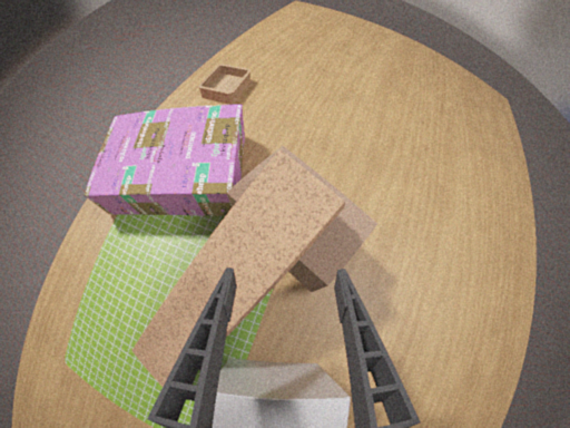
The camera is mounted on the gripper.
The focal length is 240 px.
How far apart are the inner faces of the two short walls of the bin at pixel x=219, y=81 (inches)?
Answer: 3 inches
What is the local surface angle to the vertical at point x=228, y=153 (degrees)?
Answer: 89°
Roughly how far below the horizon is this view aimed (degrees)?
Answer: 68°
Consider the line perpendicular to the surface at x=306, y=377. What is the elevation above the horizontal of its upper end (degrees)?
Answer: 0°
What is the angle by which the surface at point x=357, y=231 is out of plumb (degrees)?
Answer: 90°
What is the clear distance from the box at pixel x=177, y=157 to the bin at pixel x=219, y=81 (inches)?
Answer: 3 inches
